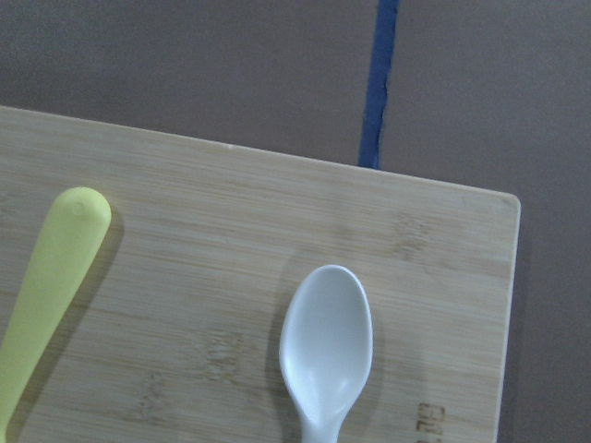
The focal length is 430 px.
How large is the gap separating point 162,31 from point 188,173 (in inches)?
2.95

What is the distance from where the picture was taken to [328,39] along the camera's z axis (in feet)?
0.65

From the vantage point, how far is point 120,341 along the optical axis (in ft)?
0.53

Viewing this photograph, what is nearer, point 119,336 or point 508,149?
point 119,336

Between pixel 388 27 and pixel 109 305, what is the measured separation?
0.17m

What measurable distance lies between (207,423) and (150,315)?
0.148 feet

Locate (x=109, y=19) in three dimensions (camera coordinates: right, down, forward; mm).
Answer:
(-86, -94, 197)

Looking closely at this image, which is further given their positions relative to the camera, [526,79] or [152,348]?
[526,79]

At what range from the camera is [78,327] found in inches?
6.38

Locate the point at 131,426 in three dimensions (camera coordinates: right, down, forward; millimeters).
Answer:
(-60, 74, 157)

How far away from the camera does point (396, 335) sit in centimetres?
16.3

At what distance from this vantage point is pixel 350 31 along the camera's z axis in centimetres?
19.8

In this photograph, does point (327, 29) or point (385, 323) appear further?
point (327, 29)

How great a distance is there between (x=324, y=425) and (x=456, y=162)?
0.398ft

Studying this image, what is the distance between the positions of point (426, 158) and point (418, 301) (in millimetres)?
65

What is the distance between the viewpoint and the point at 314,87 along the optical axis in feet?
0.64

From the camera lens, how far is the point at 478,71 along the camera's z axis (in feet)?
0.64

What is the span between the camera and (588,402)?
0.17m

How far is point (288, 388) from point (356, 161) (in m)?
0.10

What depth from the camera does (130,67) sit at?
0.19m

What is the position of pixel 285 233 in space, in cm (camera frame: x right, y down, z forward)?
(-0.4, 0.4, 16.8)
